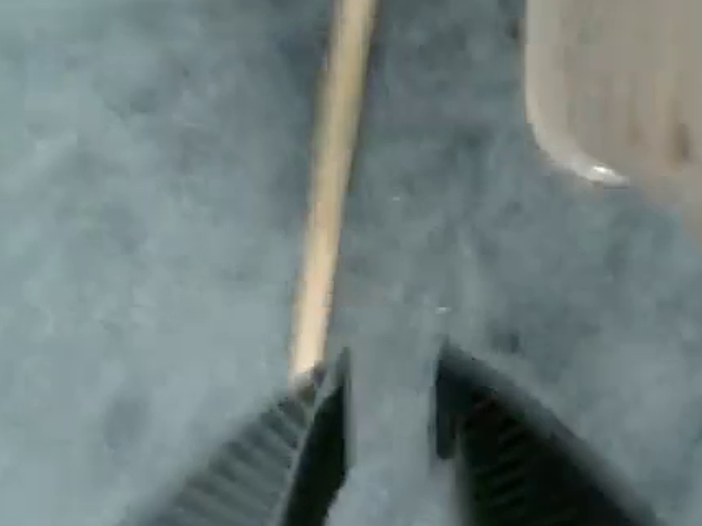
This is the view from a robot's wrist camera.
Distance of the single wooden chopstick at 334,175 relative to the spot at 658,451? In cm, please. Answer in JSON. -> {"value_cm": 9.2}
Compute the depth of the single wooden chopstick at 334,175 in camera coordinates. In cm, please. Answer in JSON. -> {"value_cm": 15.7}
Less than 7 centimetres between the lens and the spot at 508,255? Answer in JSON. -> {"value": false}
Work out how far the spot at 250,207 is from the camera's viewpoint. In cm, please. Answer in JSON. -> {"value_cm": 16.1}
